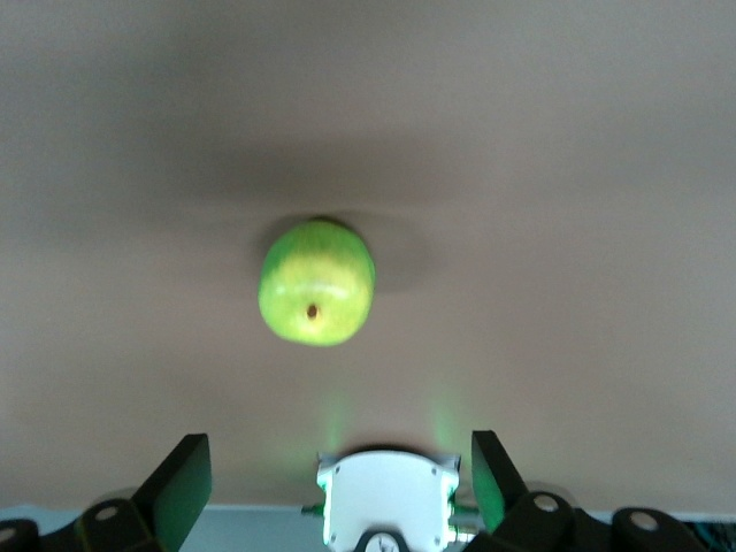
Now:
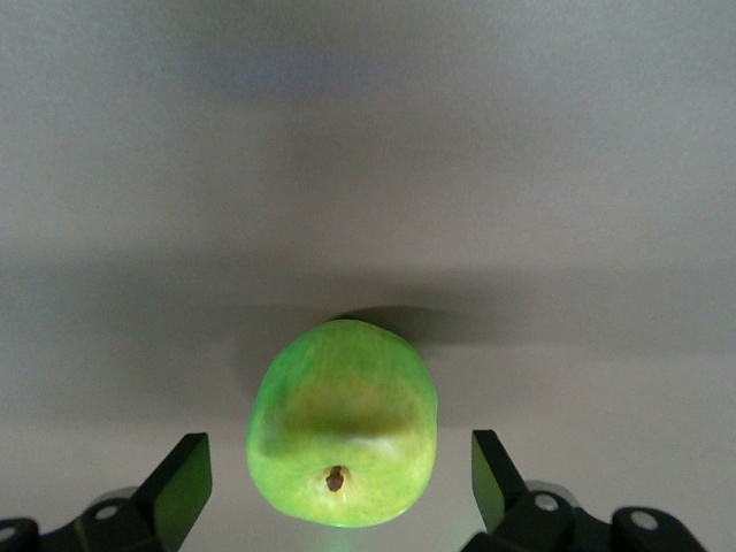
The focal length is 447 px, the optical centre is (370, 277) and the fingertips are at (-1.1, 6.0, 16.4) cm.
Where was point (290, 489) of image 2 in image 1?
[286, 320]
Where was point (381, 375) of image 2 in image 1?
[333, 249]
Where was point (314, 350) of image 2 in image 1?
[293, 238]
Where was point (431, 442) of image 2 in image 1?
[366, 287]
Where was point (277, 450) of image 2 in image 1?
[276, 296]
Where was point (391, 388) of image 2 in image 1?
[340, 256]
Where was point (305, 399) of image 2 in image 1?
[289, 266]
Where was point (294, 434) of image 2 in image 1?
[285, 286]
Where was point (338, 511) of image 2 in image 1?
[316, 331]
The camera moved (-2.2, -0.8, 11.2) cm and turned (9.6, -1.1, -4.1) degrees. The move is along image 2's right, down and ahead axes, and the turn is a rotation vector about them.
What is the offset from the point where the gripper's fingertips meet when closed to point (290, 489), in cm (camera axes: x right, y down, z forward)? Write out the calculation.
Same point in image 1: (286, 320)
Lens distortion: small
Without the rotation = (286, 320) rotated by (-9.6, 1.1, 4.1) degrees = (287, 391)
Disparity in y = 391 - 489 = -98 px
Pixels from centre = 391 - 277 = 114 px
Depth = (focal length * move down - pixels from centre * move ahead) / disparity = (447 * (-0.8) - 114 * 11.2) / (-98) = (-357.6 - 1276.8) / (-98) = -1634.4 / (-98) = 16.7 cm
Right of the camera = (x - centre x) * depth / focal length = (290 - 370) * 16.7 / 447 = -3.0 cm
Down from the camera = (y - centre y) * depth / focal length = (489 - 277) * 16.7 / 447 = 7.9 cm
From the fingertips = (right, down, depth) - fingertips = (-3.0, 7.9, 16.7) - (-1.1, 6.0, 16.4) = (-1.9, 1.9, 0.3) cm
Would closing now pinch that exact spot? no
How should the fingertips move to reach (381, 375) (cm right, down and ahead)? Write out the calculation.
Same point in image 1: (333, 249)
Lens distortion: small
Without the rotation = (333, 249) rotated by (-9.6, 1.1, 4.1) degrees = (341, 322)
Disparity in y = 322 - 375 = -53 px
Pixels from centre = 322 - 277 = 45 px
Depth = (focal length * move down - pixels from centre * move ahead) / disparity = (447 * (-0.8) - 45 * 11.2) / (-53) = (-357.6 - 504) / (-53) = -861.6 / (-53) = 16.3 cm
Right of the camera = (x - centre x) * depth / focal length = (381 - 370) * 16.3 / 447 = 0.4 cm
Down from the camera = (y - centre y) * depth / focal length = (375 - 277) * 16.3 / 447 = 3.6 cm
From the fingertips = (right, down, depth) - fingertips = (0.4, 3.6, 16.3) - (-1.1, 6.0, 16.4) = (1.5, -2.4, -0.1) cm
Would closing now pinch that exact spot? no
